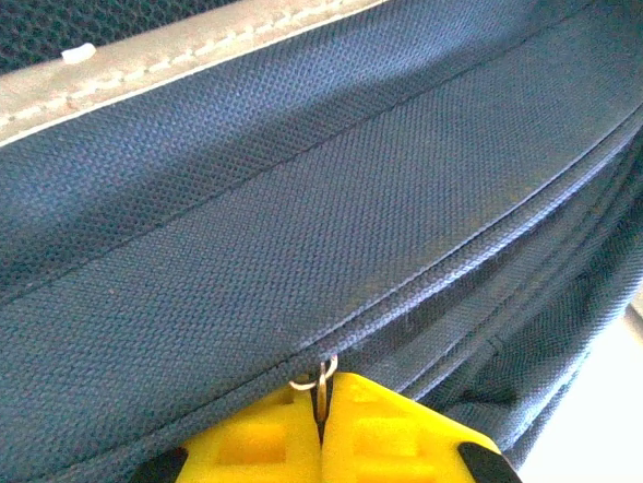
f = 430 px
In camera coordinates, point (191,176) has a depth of eighty-six millimetres.
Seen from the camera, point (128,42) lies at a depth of eighty millimetres.
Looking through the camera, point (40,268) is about seventy-seven millimetres away.
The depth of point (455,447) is sixty-three millimetres.
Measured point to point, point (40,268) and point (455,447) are seventy-six millimetres apart.
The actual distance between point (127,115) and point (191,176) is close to sixteen millimetres.
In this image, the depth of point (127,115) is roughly eighty millimetres.
